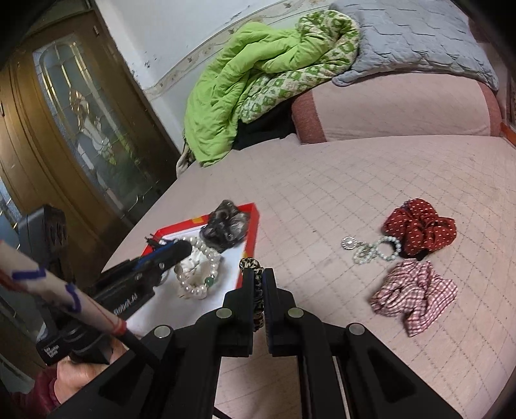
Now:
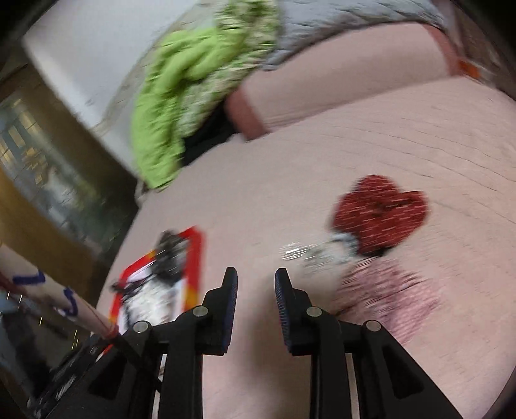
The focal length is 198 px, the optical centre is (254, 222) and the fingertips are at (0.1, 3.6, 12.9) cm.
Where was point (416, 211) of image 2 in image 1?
[449, 232]
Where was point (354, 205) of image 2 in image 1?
[403, 217]
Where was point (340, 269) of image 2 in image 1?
[387, 264]
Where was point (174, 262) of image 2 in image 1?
[230, 230]
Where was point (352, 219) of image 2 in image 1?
[400, 227]
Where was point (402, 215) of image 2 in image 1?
[439, 233]
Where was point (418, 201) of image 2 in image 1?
[451, 225]
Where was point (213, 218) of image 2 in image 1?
[268, 202]
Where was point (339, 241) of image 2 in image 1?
[388, 243]
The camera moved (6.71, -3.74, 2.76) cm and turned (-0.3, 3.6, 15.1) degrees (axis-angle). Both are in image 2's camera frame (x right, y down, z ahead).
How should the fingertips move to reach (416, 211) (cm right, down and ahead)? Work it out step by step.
Match in image 1: (449, 232)
Lens distortion: too large to triangulate
Depth ≈ 13.1 cm
Right of the camera ≈ 14.3 cm
Down from the camera ≈ -1.0 cm
From the fingertips = (right, down, depth) - fingertips = (14.3, -1.0, 13.1) - (0.1, 3.6, 12.9) = (14.2, -4.6, 0.2) cm
Between the fingers? no
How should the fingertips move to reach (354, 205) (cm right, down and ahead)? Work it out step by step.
Match in image 1: (403, 217)
Lens distortion: too large to triangulate
Depth ≈ 17.7 cm
Right of the camera ≈ 9.9 cm
Down from the camera ≈ -1.7 cm
From the fingertips = (right, down, depth) - fingertips = (9.9, -1.7, 17.7) - (0.1, 3.6, 12.9) = (9.8, -5.3, 4.8) cm
Between the fingers? no
